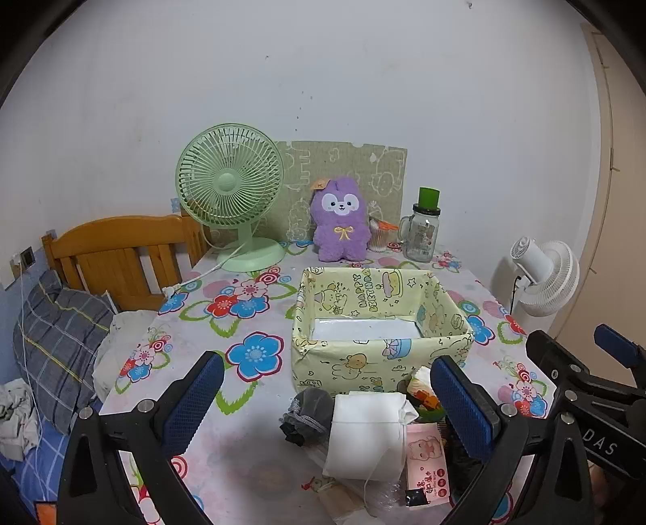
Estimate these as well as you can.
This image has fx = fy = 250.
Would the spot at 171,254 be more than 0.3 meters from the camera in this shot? Yep.
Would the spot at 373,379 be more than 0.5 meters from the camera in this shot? Nope.
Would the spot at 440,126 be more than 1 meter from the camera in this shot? Nope.
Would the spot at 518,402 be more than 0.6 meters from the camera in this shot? Nope.
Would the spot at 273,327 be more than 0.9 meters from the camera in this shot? Nope.
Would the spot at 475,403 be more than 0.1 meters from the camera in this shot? Nope.
